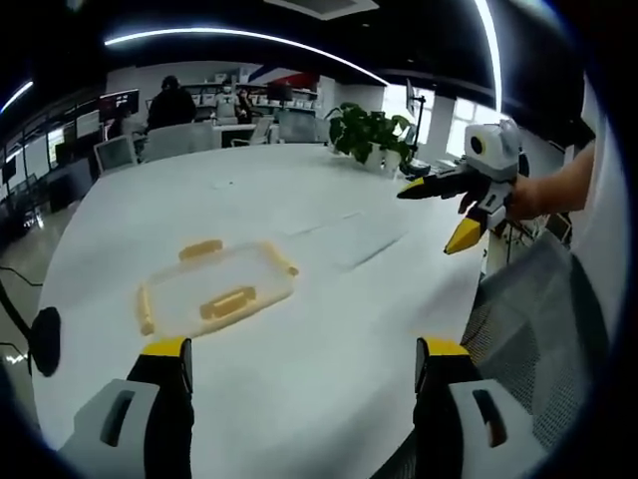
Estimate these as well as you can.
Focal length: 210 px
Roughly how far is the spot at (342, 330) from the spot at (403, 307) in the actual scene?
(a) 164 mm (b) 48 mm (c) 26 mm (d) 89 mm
d
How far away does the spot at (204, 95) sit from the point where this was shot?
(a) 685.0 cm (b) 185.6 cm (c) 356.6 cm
c
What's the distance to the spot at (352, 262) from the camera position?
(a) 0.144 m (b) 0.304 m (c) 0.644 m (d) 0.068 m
b
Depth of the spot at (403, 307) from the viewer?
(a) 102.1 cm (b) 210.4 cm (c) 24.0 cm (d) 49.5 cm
c
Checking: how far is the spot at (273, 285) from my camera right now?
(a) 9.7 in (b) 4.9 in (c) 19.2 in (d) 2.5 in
a
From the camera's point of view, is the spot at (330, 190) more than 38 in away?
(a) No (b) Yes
a
